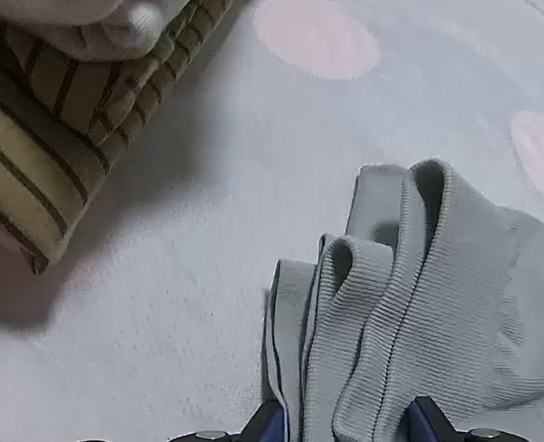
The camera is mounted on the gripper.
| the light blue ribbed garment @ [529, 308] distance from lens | 17.0 centimetres |
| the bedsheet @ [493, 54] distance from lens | 31.1 centimetres |
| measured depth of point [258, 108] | 23.3 centimetres |
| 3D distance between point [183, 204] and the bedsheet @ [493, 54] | 23.0 centimetres |
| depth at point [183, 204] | 19.5 centimetres |
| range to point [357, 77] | 26.1 centimetres |
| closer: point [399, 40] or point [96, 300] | Point [96, 300] |
